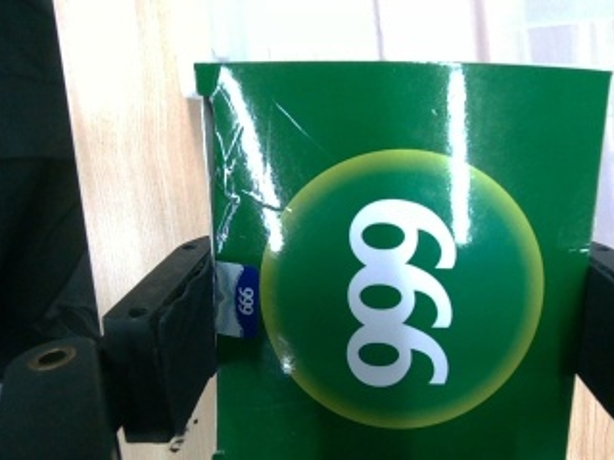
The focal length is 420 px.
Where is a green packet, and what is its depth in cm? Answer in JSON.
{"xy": [403, 171], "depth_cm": 7.4}
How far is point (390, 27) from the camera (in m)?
0.284
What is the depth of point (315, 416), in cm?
8.3
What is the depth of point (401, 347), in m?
0.079
